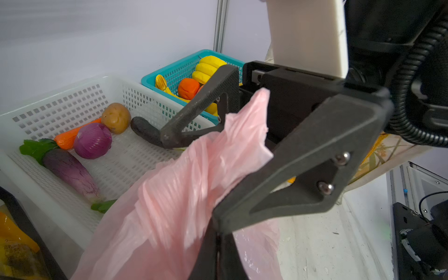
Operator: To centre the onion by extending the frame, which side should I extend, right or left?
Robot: Left.
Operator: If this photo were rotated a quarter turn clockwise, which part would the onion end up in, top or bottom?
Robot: Top.
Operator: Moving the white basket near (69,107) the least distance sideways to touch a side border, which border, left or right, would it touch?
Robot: Left.
